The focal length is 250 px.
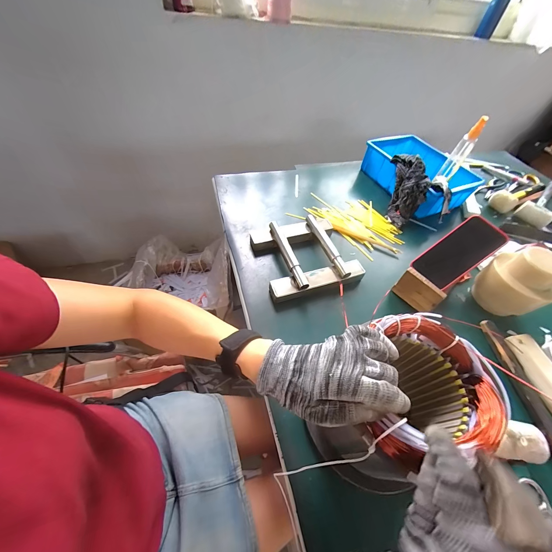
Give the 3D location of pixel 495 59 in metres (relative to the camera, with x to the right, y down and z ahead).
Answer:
(1.040, -1.026, 1.164)

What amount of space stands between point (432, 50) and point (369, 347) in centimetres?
166.5

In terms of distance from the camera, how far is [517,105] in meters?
1.28

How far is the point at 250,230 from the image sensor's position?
57.8cm

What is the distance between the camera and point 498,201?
70.3 cm

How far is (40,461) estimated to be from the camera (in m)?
0.20

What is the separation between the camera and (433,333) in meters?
0.27

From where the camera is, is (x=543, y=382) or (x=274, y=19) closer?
(x=543, y=382)

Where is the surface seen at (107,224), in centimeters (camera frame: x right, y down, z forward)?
(-95.5, -29.2, 139.3)

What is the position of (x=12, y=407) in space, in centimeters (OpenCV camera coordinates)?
(-21.1, 10.5, 19.7)

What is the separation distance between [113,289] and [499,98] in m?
1.92

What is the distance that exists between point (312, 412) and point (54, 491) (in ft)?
0.75

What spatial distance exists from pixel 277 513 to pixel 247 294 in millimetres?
419

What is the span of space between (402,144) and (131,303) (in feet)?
2.94

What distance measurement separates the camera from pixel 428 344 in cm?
28.5

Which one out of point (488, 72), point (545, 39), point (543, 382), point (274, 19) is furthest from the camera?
point (488, 72)

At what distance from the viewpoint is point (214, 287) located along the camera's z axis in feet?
2.83

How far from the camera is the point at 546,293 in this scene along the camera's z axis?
429mm

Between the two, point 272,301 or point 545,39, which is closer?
point 272,301

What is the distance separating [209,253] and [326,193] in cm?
57.3

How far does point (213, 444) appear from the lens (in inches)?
18.89

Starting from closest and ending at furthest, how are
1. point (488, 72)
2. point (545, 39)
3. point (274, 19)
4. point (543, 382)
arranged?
point (543, 382), point (274, 19), point (545, 39), point (488, 72)
